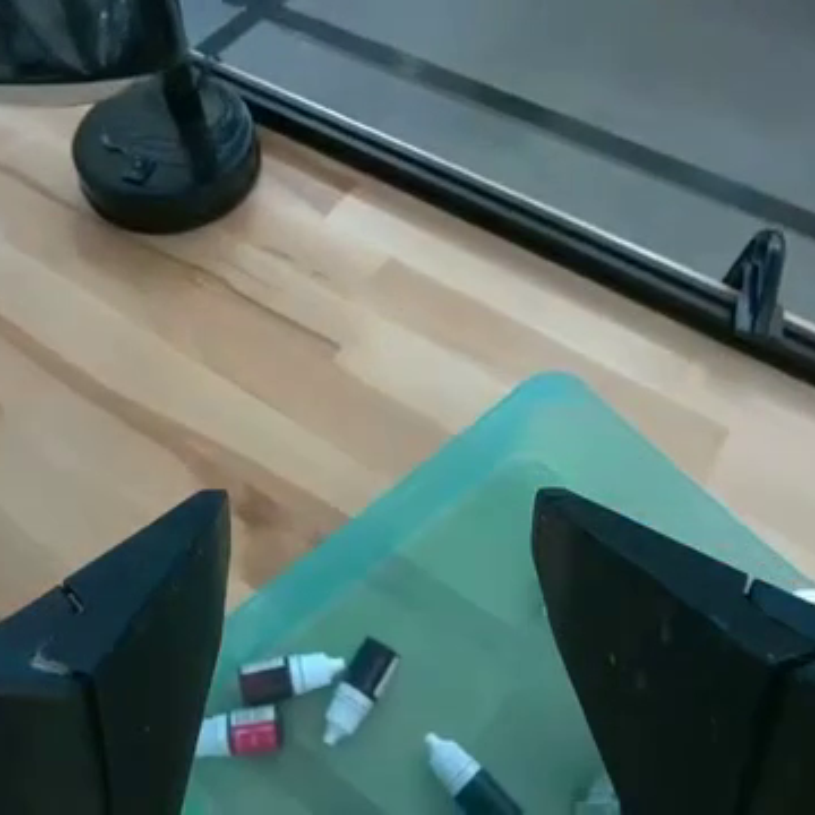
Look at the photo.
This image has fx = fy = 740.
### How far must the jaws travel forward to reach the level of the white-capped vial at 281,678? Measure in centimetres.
That'd be 17.8 centimetres.

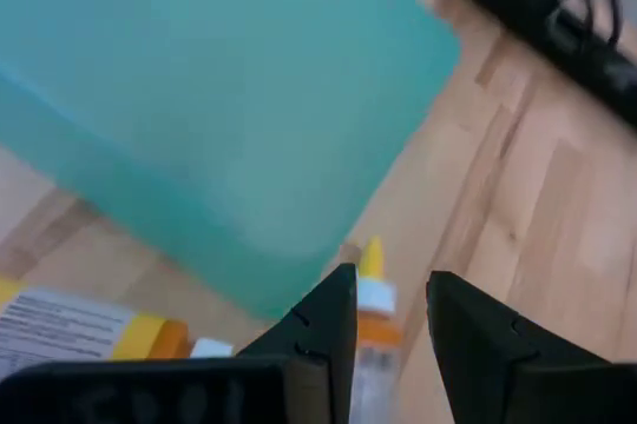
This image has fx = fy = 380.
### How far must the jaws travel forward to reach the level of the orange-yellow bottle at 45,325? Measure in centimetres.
That'd be 0.7 centimetres.

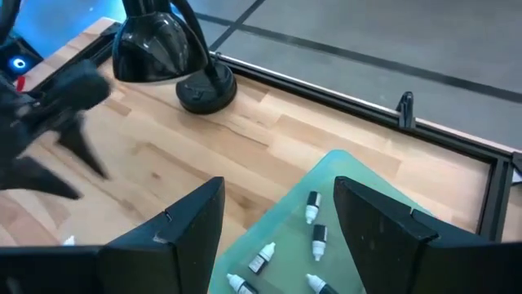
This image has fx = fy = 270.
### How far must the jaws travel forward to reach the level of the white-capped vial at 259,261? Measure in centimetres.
That'd be 19.5 centimetres.

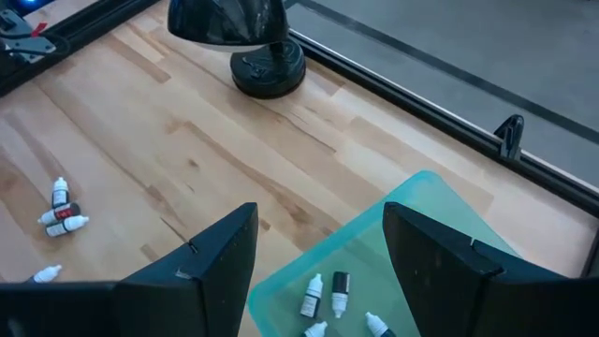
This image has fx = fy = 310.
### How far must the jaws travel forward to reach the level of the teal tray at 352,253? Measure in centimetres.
That'd be 22.1 centimetres.

